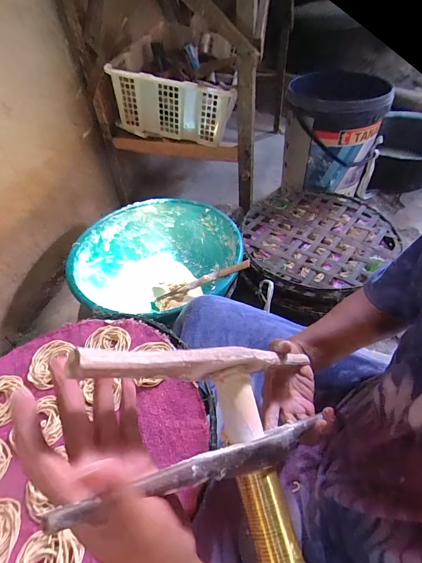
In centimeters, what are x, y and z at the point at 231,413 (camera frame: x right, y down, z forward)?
(1.8, 11.4, 26.6)

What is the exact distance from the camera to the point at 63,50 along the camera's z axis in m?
0.796

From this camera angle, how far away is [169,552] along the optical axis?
0.565 ft

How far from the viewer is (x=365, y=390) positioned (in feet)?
1.417

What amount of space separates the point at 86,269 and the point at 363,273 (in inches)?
27.79

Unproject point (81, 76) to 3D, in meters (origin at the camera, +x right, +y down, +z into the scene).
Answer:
(-0.374, -0.592, 0.886)

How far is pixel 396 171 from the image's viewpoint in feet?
4.839

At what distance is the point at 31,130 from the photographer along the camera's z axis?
0.761 metres

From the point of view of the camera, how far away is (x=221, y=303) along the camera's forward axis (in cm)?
56.4

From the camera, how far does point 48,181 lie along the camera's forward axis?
84.0 cm

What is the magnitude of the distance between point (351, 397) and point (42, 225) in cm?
83.4

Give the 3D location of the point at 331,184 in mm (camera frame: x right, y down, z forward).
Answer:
(396, -318, 1006)

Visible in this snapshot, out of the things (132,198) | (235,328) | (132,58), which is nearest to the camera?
(235,328)

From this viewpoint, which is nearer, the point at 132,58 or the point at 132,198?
the point at 132,58

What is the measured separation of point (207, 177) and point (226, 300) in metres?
0.921

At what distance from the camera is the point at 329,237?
32.54 inches

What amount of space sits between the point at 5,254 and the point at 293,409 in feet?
2.398

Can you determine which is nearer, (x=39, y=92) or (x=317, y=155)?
(x=39, y=92)

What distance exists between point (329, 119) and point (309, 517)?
36.57 inches

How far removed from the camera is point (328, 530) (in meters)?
0.368

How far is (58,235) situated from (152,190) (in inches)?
22.33

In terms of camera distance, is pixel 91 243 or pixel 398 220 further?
pixel 398 220

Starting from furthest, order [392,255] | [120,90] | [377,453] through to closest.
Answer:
[120,90]
[392,255]
[377,453]
